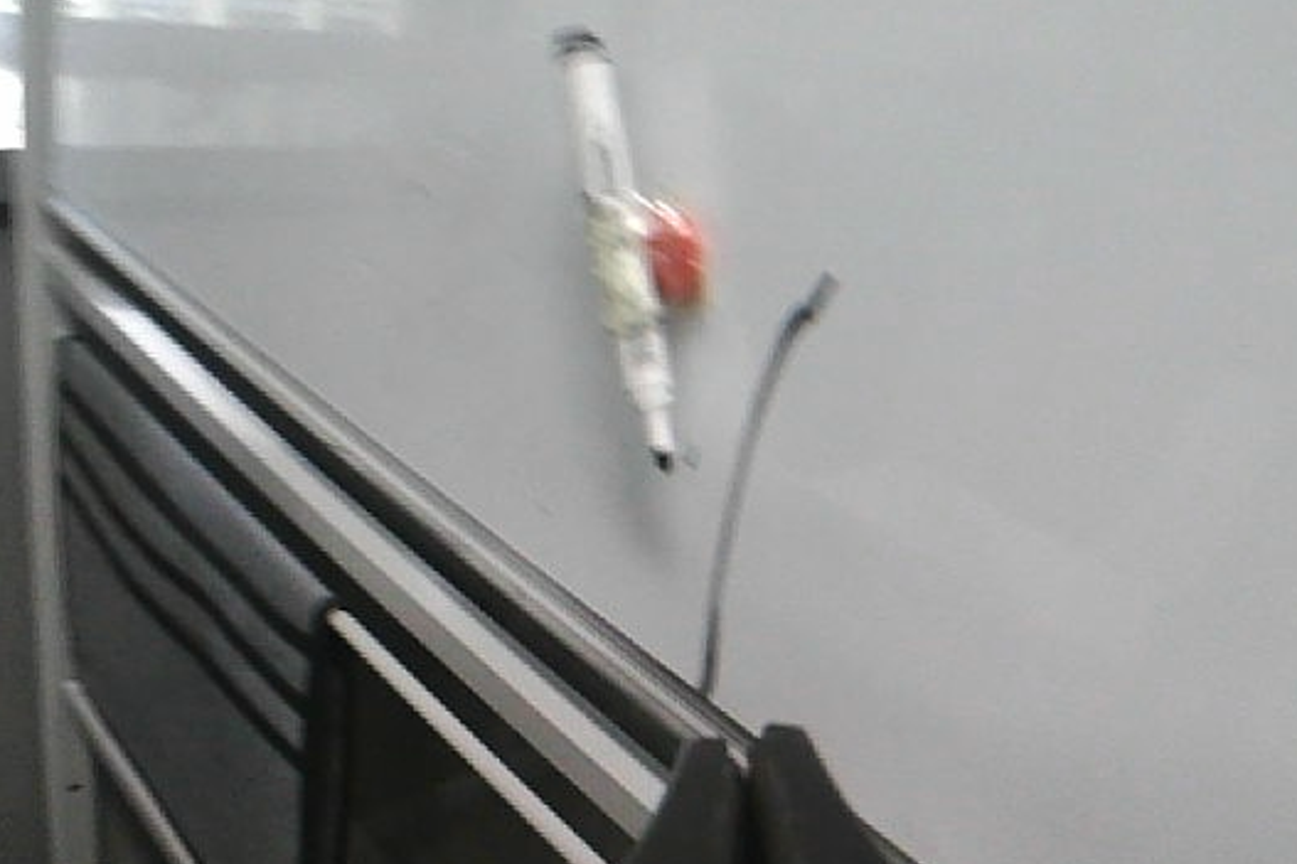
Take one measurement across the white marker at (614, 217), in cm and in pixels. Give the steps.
Real size ≈ 13.1 cm
Opposite edges: (583, 30), (657, 466)
Apparent size = √((657 − 583)² + (466 − 30)²) = 442 px
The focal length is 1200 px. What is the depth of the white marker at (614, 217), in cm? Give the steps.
Depth = focal length × real size / apparent size = 1200 × 13.1 / 442 = 35.6 cm
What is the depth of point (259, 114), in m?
0.567
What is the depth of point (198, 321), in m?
0.656
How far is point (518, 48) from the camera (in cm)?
41.2
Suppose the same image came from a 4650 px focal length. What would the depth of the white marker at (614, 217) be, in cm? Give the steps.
Depth = focal length × real size / apparent size = 4650 × 13.1 / 442 = 137.8 cm
